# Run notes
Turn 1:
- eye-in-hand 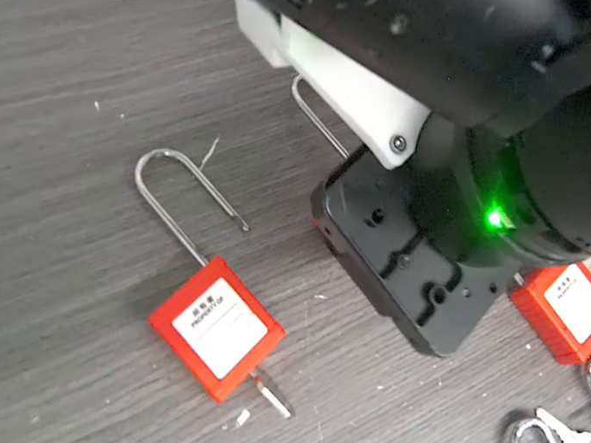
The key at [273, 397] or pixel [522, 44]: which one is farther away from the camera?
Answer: The key at [273, 397], I'd say.
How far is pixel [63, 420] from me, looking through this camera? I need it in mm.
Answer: The depth is 258 mm.
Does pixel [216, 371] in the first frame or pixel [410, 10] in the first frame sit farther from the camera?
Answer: pixel [216, 371] in the first frame
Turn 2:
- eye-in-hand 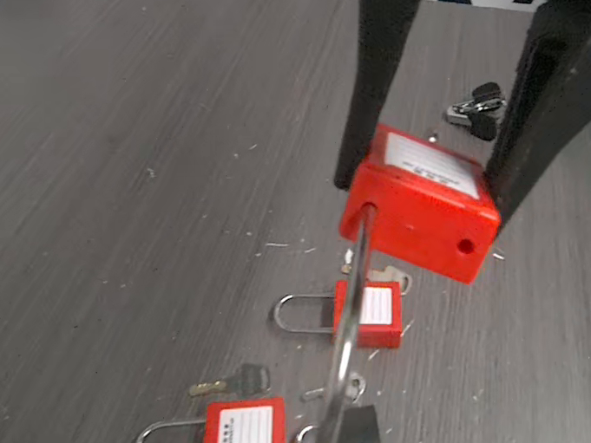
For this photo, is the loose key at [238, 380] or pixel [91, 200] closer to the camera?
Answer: the loose key at [238, 380]
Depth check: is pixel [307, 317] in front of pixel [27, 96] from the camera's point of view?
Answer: yep
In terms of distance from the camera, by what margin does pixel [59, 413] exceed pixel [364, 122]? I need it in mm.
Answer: Just about 238 mm.
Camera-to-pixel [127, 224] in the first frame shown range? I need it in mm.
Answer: Close to 284 mm.
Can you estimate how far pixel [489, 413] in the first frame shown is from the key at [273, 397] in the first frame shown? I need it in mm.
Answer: Around 110 mm, point to point.
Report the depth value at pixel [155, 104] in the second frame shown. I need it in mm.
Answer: Roughly 585 mm.
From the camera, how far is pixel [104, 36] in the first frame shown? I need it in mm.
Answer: Roughly 307 mm.
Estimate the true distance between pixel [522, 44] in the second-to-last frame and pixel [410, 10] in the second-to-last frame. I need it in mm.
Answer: About 20 mm, straight-line.
